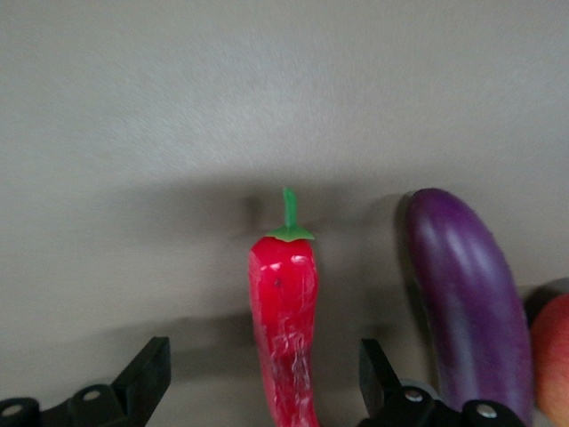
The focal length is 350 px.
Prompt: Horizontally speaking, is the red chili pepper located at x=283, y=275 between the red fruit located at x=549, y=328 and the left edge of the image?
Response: yes

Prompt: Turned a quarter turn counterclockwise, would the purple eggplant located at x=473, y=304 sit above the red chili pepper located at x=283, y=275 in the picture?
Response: yes

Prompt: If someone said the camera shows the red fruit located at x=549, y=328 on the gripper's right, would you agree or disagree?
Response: agree

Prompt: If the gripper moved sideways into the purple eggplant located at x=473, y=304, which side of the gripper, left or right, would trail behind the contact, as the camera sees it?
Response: left

